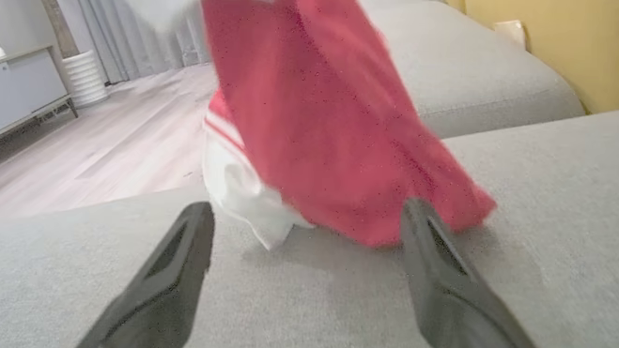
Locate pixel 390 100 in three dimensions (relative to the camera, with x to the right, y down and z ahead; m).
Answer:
(0.038, -0.035, 0.220)

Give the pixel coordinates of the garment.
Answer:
[309,113]

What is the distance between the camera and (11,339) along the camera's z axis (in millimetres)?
316

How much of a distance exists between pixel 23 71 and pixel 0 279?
2776 mm

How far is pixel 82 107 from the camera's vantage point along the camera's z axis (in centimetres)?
340.4

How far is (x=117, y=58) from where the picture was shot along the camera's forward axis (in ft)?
13.470

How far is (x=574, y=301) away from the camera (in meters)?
0.233

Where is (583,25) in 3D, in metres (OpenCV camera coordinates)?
(0.388, -0.210, 0.655)

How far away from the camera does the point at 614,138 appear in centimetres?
38.2

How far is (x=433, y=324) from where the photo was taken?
0.081m

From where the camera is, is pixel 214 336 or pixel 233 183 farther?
pixel 233 183

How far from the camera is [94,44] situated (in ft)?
13.360

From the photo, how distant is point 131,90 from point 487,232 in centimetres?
369.8

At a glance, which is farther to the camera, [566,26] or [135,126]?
[135,126]

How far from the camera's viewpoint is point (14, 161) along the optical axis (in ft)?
7.851

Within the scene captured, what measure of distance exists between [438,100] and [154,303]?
0.640 meters

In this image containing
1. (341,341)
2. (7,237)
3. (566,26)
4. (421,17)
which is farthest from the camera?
(421,17)

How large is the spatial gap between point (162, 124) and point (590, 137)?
2210 millimetres
